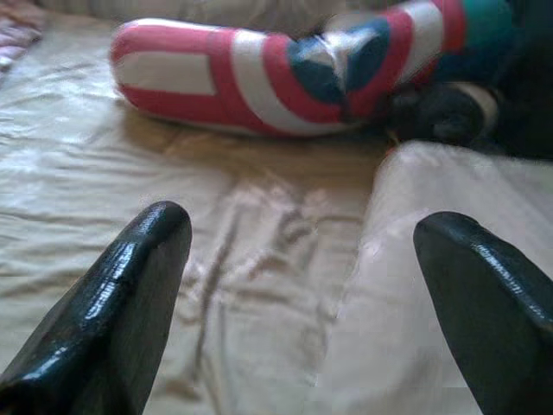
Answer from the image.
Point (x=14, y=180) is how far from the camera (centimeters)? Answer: 50.9 centimeters
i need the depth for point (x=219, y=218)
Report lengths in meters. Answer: 0.496 meters
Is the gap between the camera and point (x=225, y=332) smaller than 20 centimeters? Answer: no
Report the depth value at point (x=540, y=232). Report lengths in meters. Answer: 0.379 meters
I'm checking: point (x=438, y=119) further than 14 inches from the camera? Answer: yes
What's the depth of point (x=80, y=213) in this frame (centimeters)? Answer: 47.4 centimeters
